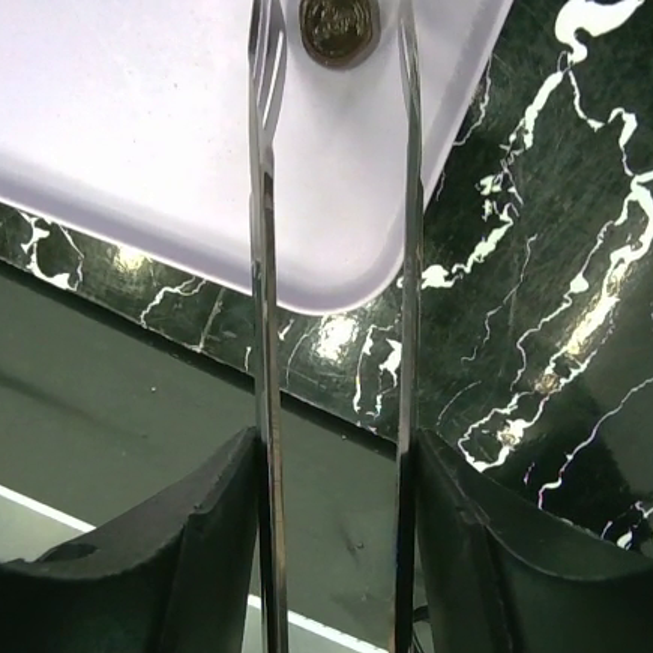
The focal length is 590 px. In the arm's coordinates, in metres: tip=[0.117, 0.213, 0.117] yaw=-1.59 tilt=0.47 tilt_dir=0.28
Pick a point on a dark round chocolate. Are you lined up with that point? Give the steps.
Dark round chocolate: pixel (338, 29)
Spot straight below the gripper: (376, 308)
Offset right in the picture ≈ -0.013 m
Offset up in the picture ≈ 0.102 m
Picture right, in the arm's axes = (cos(yaw), sin(yaw)) = (cos(-1.59), sin(-1.59)) = (-0.019, -1.000)
Picture up, in the arm's axes = (-sin(yaw), cos(yaw)) = (1.000, -0.019)
Move = offset right × picture right + offset up × picture up = -0.013 × (-0.019, -1.000) + 0.102 × (1.000, -0.019) = (0.102, 0.011) m
New position = tip + move = (0.117, 0.213) + (0.102, 0.011) = (0.219, 0.224) m
Distance to move = √(0.102² + 0.011²) = 0.103 m
Lined up (within 0.02 m)? 0.103 ≥ 0.02, so no
